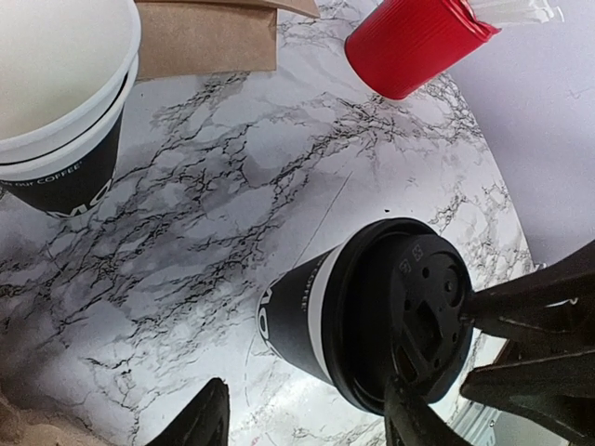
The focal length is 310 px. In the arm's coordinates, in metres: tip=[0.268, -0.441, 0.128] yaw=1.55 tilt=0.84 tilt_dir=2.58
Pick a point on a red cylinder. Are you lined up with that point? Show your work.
Red cylinder: pixel (410, 39)
Where the gripper would land, going straight down: (218, 351)
Offset right in the image ≈ 0.146 m
Offset up in the image ≈ 0.276 m
Image right, in the arm's axes = (cos(yaw), sin(yaw)) = (cos(1.55), sin(1.55)) = (0.021, 1.000)
Image up, in the arm's axes = (-sin(yaw), cos(yaw)) = (-1.000, 0.021)
Move = offset right × image right + offset up × image up = 0.146 × (0.021, 1.000) + 0.276 × (-1.000, 0.021) = (-0.273, 0.152) m
Target = tip + move = (0.268, -0.441) + (-0.273, 0.152) = (-0.005, -0.289) m
Distance to move = √((-0.273)² + 0.152²) = 0.312 m
Lined up (within 0.02 m)? 0.312 ≥ 0.02, so no
